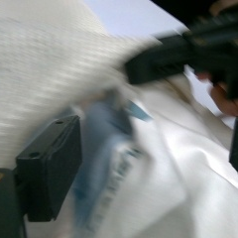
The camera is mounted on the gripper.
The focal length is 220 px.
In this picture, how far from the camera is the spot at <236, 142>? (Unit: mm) Maybe 92 mm.
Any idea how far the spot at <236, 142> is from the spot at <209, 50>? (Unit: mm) About 71 mm apart.
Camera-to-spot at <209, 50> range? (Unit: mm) 136 mm or so.
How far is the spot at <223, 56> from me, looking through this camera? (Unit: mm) I'd estimate 137 mm.
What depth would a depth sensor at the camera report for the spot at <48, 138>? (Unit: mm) Somewhere near 81 mm.
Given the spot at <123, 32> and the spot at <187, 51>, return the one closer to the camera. The closer one is the spot at <187, 51>.
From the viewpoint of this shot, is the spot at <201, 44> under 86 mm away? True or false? false
